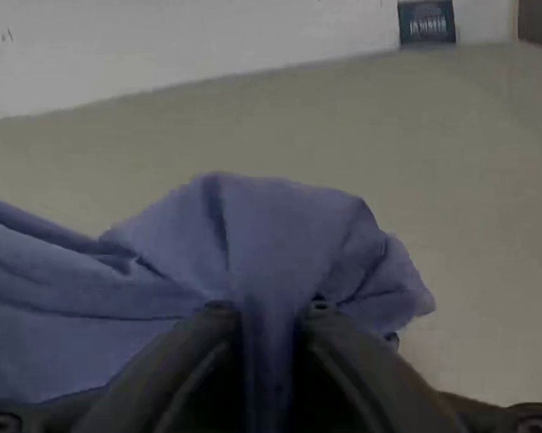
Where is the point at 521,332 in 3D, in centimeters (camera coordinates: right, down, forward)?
(21.9, 11.7, 26.8)

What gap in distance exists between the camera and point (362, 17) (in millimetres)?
854

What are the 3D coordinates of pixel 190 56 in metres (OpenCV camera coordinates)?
(-0.228, -0.440, 0.920)

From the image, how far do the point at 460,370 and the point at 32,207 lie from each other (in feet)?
2.122

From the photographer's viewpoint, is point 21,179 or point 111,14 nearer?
point 21,179

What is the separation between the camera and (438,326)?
30.0cm

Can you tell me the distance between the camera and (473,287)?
318 millimetres

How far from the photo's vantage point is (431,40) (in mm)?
888

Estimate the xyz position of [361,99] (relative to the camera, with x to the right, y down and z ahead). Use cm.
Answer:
(17.5, -21.9, 65.1)

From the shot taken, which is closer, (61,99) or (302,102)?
(302,102)

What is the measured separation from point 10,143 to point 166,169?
591 millimetres

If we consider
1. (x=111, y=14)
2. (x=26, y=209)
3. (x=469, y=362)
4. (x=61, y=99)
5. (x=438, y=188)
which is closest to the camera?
(x=469, y=362)

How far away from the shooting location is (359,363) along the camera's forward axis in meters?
0.076

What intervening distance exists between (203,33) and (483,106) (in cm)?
72.9

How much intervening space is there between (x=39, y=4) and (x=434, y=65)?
3.661ft

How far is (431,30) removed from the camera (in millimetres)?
869

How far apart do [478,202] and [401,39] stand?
706mm

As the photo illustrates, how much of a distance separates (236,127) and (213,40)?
40.3 centimetres

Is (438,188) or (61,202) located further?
(61,202)

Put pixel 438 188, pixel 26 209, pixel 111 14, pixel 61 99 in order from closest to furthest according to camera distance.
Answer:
pixel 438 188, pixel 26 209, pixel 111 14, pixel 61 99

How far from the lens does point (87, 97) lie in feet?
3.253

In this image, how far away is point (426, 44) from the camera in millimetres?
862

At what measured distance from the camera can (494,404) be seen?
0.771ft
